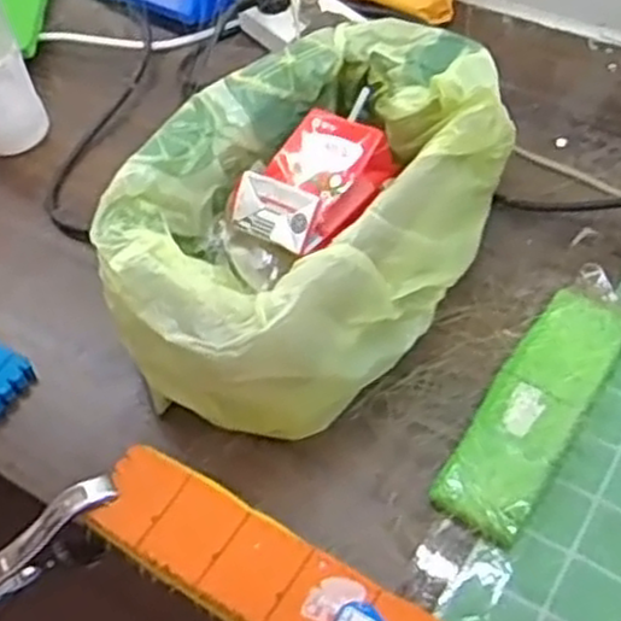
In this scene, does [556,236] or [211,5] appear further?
[211,5]

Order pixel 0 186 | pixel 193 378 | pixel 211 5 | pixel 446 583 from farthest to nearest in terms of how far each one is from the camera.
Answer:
pixel 211 5 → pixel 0 186 → pixel 193 378 → pixel 446 583

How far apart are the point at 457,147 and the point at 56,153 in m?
0.360

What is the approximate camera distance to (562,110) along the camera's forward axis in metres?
0.724

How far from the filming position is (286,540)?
1.661 feet

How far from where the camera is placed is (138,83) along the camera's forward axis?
78.7cm

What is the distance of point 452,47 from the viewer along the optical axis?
620 millimetres

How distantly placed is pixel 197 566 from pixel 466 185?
0.971ft

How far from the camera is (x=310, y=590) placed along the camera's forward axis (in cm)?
48.6

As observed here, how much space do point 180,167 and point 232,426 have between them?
16.9cm

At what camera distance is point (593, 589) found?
1.636 ft

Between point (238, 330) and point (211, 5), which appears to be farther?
point (211, 5)

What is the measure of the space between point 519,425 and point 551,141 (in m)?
0.273

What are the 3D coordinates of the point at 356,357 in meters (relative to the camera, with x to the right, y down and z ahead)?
(0.028, 0.028, 0.542)

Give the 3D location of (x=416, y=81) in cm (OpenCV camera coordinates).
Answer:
(7.3, -15.7, 59.9)

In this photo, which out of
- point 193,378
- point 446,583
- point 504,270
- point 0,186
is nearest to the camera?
point 446,583

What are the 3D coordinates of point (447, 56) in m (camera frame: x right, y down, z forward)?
(0.097, -0.180, 0.617)

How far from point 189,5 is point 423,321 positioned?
0.423 metres

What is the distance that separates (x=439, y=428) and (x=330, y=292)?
117 mm

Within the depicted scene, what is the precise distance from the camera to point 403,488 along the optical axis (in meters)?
0.545

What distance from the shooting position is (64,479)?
0.576 metres

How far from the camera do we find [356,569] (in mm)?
507
